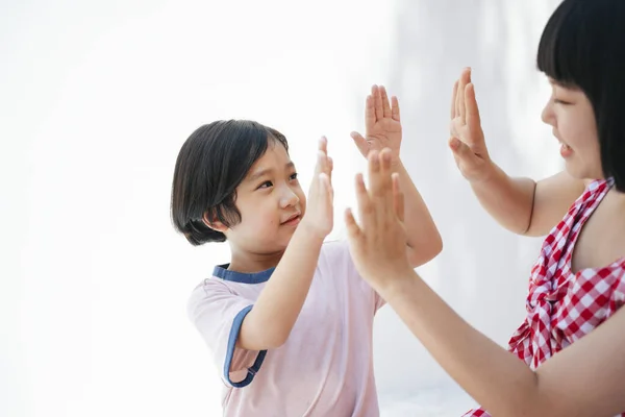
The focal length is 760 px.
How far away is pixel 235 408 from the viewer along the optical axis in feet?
3.96

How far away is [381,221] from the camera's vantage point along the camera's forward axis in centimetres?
86

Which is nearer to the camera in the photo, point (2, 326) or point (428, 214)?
point (428, 214)

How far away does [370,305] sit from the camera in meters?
1.25

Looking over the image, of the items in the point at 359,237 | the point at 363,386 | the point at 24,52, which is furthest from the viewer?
the point at 24,52

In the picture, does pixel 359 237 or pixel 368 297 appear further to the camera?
pixel 368 297

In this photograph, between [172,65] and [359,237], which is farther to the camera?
[172,65]

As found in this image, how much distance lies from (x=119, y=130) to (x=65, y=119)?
5.7 inches

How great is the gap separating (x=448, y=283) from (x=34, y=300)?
4.04 ft

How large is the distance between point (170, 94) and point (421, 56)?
0.77 m

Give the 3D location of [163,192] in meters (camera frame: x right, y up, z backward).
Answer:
(-0.41, 0.04, -2.09)

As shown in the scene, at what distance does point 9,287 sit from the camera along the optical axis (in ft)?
6.57

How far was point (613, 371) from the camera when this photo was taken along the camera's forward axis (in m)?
0.81

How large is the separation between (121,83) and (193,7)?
0.29 metres

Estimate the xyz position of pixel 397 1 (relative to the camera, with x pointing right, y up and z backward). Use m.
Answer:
(0.26, 0.62, -2.28)

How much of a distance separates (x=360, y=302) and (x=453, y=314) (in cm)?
39

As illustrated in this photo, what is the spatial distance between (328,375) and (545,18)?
1.63 metres

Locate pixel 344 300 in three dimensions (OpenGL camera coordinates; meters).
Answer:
(0.05, -0.15, -1.25)

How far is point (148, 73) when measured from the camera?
2076 mm

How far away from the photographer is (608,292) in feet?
2.89

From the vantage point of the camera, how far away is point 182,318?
2.12 metres

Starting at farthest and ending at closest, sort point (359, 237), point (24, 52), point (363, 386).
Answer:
point (24, 52) → point (363, 386) → point (359, 237)

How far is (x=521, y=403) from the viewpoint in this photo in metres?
0.83
